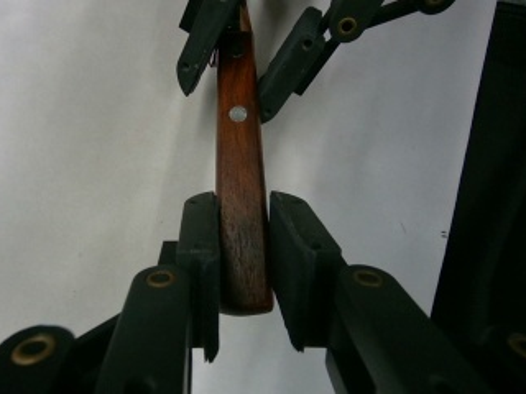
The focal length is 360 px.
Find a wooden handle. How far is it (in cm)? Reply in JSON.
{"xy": [245, 293], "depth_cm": 8.6}
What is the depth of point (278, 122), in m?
0.15
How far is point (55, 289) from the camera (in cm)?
14.5
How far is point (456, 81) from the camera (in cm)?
15.5
